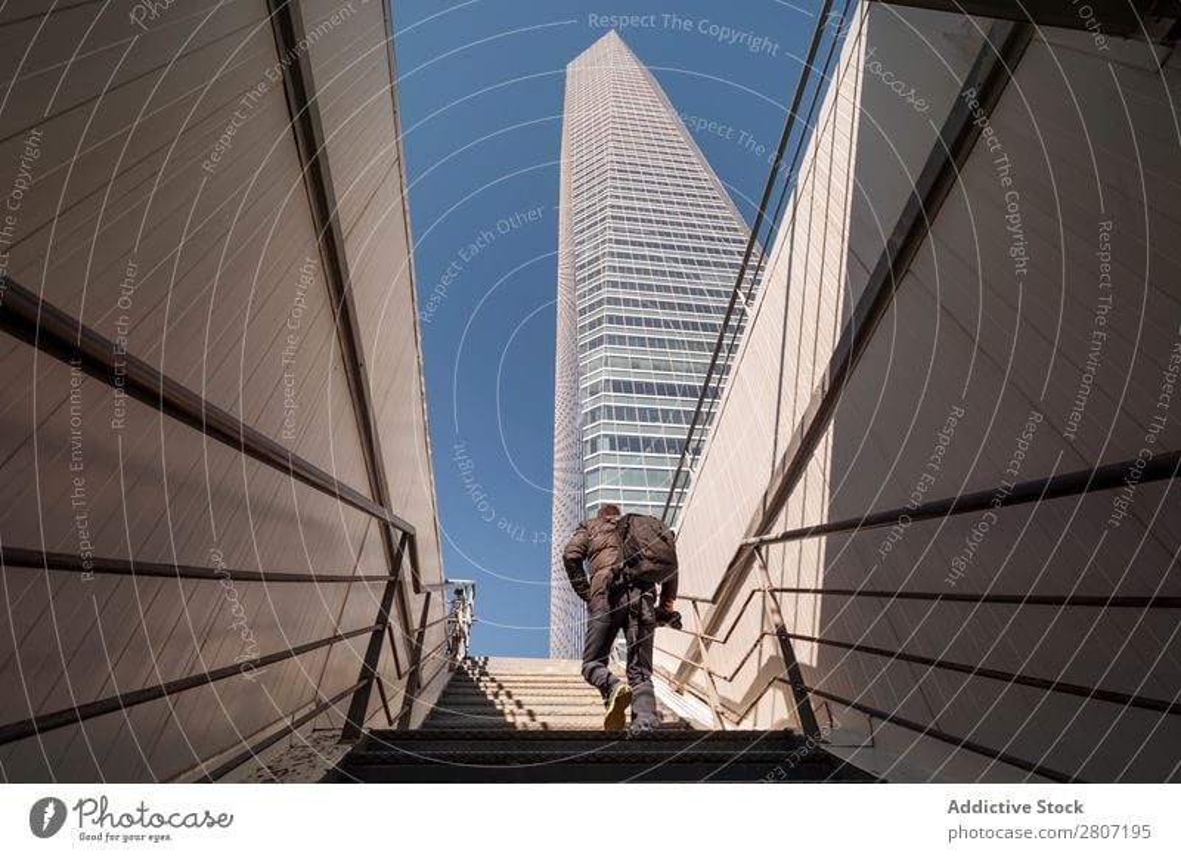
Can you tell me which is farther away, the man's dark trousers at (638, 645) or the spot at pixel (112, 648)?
the man's dark trousers at (638, 645)

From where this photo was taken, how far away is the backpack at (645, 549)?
roughly 353.9 cm

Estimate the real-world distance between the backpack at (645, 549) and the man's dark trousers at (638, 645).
roughly 55.6 cm

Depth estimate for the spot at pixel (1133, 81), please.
roughly 205.6 cm

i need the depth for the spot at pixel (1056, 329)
roughly 228.7 cm

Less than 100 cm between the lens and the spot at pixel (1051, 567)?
nope

